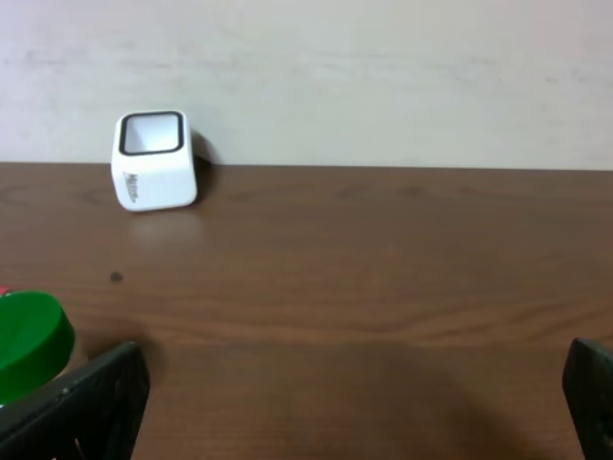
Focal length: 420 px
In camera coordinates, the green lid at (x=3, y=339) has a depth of 20.7 centimetres.
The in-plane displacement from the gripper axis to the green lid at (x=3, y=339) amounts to 17.6 centimetres left and 6.6 centimetres down.
